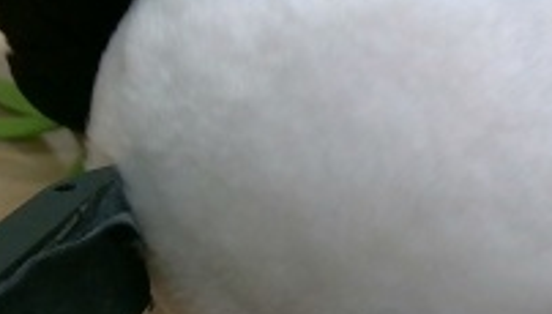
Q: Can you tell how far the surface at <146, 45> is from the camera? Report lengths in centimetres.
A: 8.5
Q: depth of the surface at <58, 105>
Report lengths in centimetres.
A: 11.7
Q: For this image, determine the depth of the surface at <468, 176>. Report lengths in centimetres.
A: 7.0
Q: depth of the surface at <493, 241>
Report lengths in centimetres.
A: 7.0
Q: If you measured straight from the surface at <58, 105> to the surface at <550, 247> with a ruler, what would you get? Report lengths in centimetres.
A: 9.0
